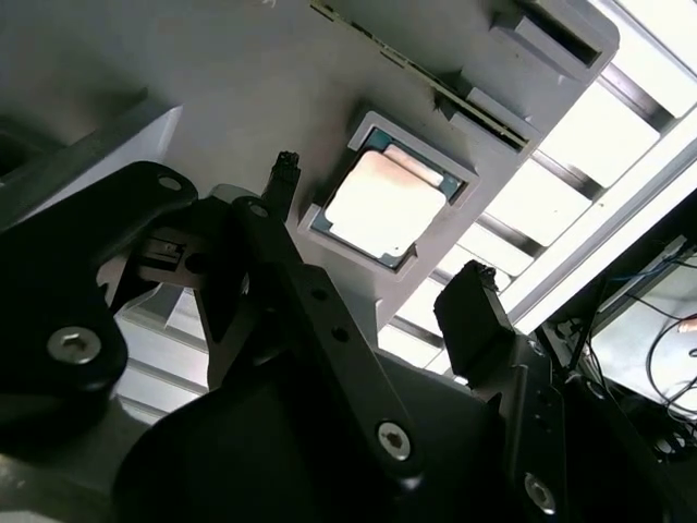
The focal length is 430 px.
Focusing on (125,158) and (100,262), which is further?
(125,158)

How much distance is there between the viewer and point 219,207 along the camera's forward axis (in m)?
0.109

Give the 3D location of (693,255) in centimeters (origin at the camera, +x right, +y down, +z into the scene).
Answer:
(84.3, -1.0, 103.9)

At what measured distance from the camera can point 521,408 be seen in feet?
0.274

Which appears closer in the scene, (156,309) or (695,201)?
(156,309)

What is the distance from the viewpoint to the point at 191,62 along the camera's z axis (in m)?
0.172

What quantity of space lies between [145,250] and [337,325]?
4.6 centimetres

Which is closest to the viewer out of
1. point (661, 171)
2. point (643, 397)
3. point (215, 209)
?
point (215, 209)

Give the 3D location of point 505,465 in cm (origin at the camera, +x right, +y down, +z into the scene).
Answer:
(2.6, 3.4, 7.0)

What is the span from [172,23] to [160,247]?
0.116 meters

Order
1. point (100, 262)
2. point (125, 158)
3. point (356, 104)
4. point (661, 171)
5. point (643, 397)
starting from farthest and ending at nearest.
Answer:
1. point (643, 397)
2. point (661, 171)
3. point (356, 104)
4. point (125, 158)
5. point (100, 262)

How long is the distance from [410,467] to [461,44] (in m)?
0.160

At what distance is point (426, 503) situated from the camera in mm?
61

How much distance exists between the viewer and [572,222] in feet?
0.719

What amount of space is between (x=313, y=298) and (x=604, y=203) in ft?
0.623

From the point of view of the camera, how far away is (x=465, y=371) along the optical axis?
126mm

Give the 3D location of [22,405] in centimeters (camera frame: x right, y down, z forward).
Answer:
(-4.0, 1.8, 5.3)

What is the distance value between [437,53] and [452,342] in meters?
0.112

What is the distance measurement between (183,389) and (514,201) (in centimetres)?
23.9

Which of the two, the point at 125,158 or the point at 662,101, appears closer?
the point at 125,158

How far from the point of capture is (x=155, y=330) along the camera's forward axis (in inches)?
10.36

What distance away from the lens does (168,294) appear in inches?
8.22

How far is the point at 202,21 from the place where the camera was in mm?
164
